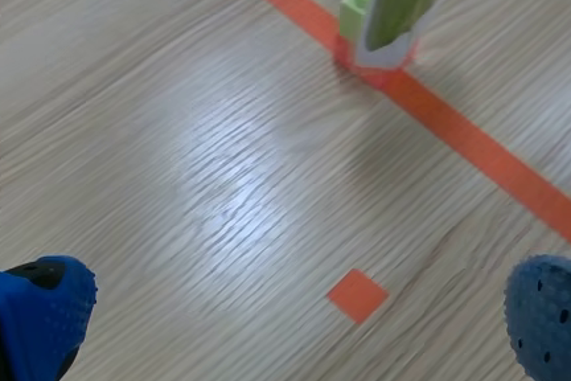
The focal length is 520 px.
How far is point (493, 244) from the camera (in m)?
0.236
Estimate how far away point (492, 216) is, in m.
0.241
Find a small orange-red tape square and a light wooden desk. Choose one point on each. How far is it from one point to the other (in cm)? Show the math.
Small orange-red tape square: pixel (357, 296), depth: about 22.9 cm
Light wooden desk: pixel (163, 128), depth: about 26.7 cm
Gap in the image plane: about 12.5 cm
Depth gap = 26.7 - 22.9 = 3.8 cm
Distance = sqrt(gap in the image plane^2 + depth gap^2) = sqrt(12.5^2 + 3.8^2) = 13.1 cm
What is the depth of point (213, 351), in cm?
22.3
